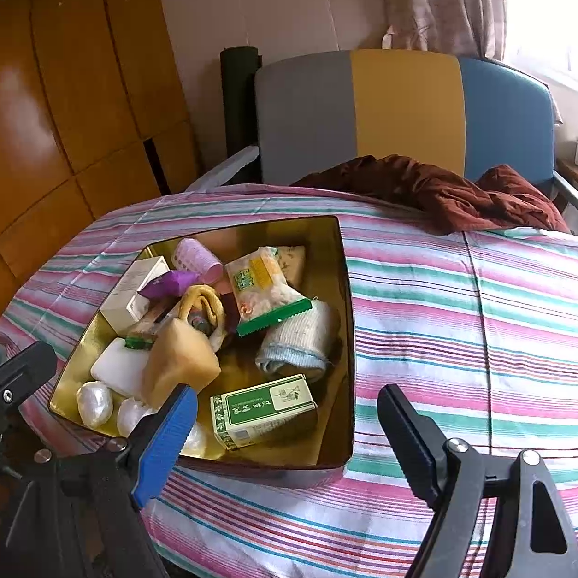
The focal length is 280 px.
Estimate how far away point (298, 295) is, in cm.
22.7
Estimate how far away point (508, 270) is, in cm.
28.6
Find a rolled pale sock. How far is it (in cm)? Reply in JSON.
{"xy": [300, 345], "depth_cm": 21.0}
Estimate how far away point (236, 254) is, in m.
0.372
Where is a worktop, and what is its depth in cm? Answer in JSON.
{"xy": [524, 338], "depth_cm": 21.6}
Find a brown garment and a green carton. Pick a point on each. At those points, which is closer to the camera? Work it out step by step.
Brown garment: at (432, 195), depth ≈ 35.0 cm
Green carton: at (263, 411), depth ≈ 17.8 cm
Comparison: 17.8 < 35.0
Closer: green carton
